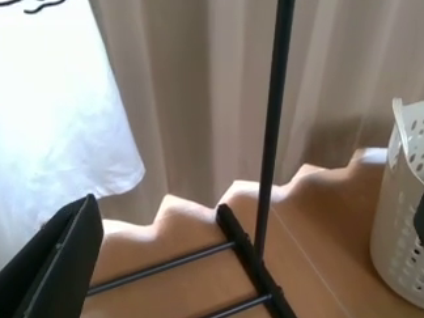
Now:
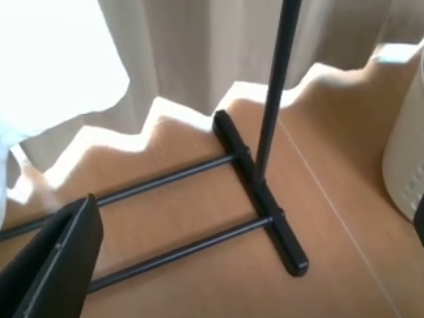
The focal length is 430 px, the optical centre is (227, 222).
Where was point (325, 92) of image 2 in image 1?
[314, 188]
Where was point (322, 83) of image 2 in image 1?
[311, 180]
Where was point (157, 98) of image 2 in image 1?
[167, 196]
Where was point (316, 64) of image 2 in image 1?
[304, 165]
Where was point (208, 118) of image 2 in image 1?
[212, 211]
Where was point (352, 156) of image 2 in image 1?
[342, 241]
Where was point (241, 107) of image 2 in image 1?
[240, 201]
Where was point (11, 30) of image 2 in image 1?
[59, 129]
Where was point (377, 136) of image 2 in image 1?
[363, 224]
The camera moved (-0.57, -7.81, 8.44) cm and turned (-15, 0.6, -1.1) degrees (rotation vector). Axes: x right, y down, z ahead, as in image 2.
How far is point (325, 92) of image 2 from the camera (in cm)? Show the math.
In image 1: (314, 188)
Lens distortion: small
Corrected for the turn = (314, 188) rotated by (15, -0.6, 1.1) degrees = (316, 72)
Disparity in y = 72 - 92 = -20 px
Pixels from centre = 72 - 222 = -150 px
Depth = (focal length × move down - pixels from centre × move ahead) / disparity = (430 × (-7.81) - (-150) × 8.44) / (-20) = (-3358.3 - (-1266)) / (-20) = -2092.3 / (-20) = 104.6 cm
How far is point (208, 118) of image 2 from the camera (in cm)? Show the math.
In image 1: (212, 211)
Lens distortion: small
Corrected for the turn = (212, 211) rotated by (15, -0.6, 1.1) degrees = (208, 95)
Disparity in y = 95 - 118 = -23 px
Pixels from centre = 95 - 222 = -127 px
Depth = (focal length × move down - pixels from centre × move ahead) / disparity = (430 × (-7.81) - (-127) × 8.44) / (-23) = (-3358.3 - (-1071.88)) / (-23) = -2286.42 / (-23) = 99.4 cm
